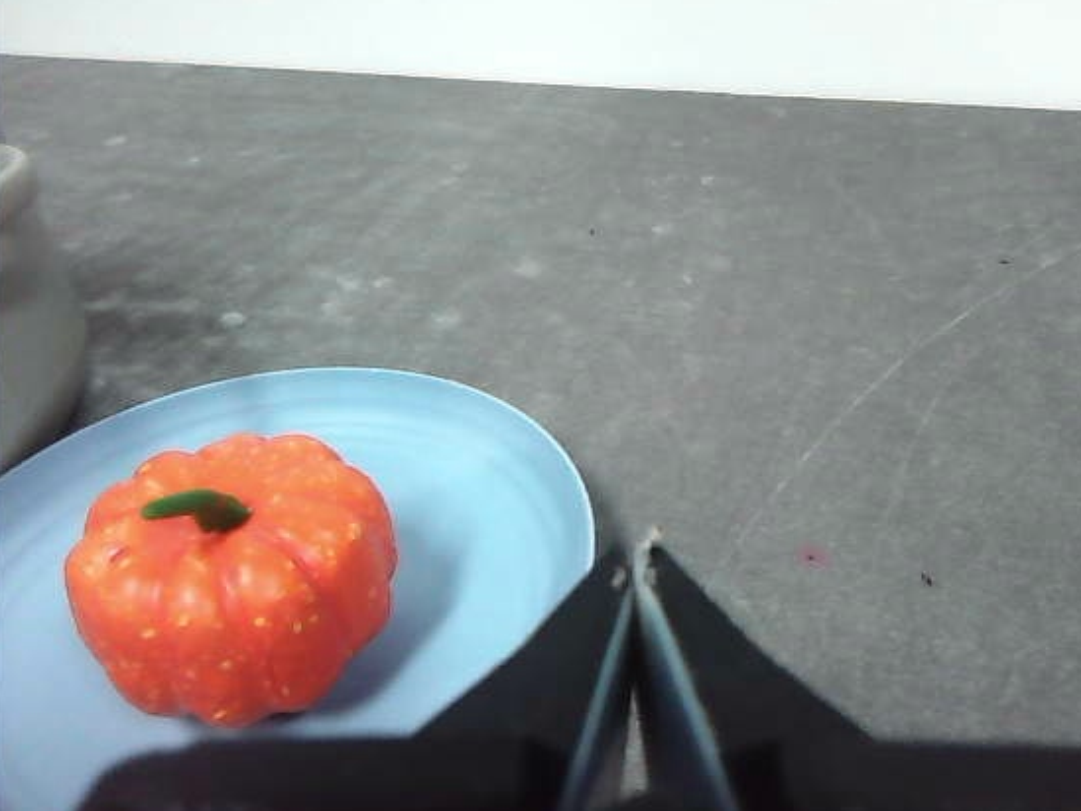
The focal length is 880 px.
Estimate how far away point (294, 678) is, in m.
0.22
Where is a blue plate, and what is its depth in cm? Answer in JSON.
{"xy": [493, 499], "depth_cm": 31.1}
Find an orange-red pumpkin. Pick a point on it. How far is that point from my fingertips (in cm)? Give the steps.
Where the fingertips would meet: pixel (635, 566), depth ≈ 13.4 cm
Orange-red pumpkin: pixel (229, 601), depth ≈ 21.4 cm
Ahead = object depth - fingertip depth = 21.4 - 13.4 = 8.0 cm
Right of the fingertips ≈ -9.7 cm
Down from the fingertips ≈ 2.4 cm
Distance = √(ahead² + right² + down²) = √(8.0² + (-9.7)² + 2.4²) = 12.8 cm
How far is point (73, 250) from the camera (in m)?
0.48
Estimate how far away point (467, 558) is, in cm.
29.1
